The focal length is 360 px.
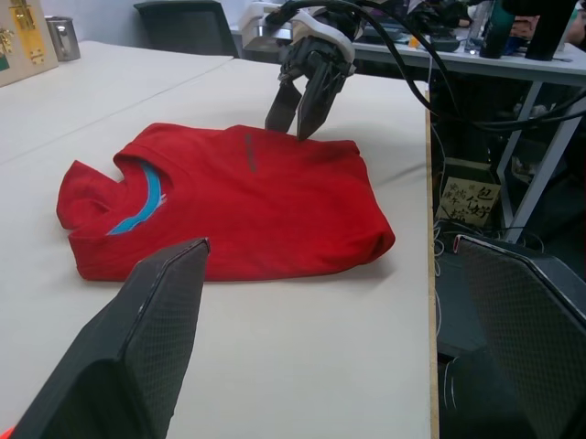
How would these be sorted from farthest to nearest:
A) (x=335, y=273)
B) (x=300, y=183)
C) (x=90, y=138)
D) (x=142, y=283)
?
(x=90, y=138) > (x=300, y=183) > (x=335, y=273) > (x=142, y=283)

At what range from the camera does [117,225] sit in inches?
9.55

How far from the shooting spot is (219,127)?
0.437m

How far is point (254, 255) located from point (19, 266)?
0.146 metres

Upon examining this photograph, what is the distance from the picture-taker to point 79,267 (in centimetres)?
21.5

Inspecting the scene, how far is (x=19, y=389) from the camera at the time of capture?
160mm

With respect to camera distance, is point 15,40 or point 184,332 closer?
point 184,332

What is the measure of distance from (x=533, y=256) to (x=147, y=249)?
210mm

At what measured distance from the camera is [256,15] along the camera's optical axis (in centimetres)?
32.8

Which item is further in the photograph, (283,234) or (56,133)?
(56,133)

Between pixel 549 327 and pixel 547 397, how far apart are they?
0.043 ft

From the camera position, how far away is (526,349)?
0.071 m

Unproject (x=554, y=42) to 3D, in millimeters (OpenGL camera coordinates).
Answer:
(662, 443, -892)

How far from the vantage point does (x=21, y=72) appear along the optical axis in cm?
52.2

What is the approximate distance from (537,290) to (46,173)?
0.380 m

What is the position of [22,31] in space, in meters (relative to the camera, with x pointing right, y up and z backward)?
(-0.387, 0.269, -0.514)

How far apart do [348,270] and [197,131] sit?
0.743 ft

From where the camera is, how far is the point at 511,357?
0.075 metres

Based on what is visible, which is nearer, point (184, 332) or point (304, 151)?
point (184, 332)

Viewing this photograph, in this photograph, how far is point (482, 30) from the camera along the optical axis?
0.964 metres

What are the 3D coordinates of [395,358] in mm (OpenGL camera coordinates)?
(53, -72, -184)

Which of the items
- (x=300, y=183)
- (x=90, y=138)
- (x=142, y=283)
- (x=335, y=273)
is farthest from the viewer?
(x=90, y=138)

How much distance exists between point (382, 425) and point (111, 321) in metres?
0.138
